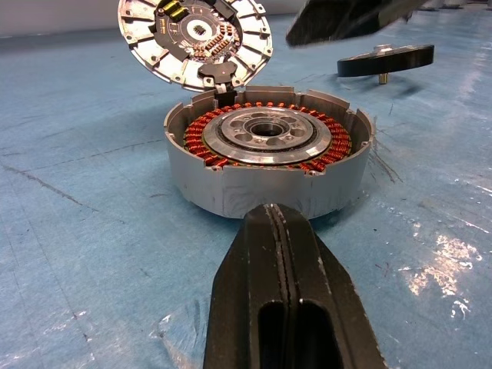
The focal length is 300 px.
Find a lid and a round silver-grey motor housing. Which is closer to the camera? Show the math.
Lid: pixel (202, 45), depth ~ 18.9 cm
Round silver-grey motor housing: pixel (227, 191), depth ~ 11.5 cm
Compare the depths: 11.5 < 18.9
Closer: round silver-grey motor housing
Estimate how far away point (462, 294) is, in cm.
10.5
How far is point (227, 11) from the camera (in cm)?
20.1
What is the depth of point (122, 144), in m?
0.190
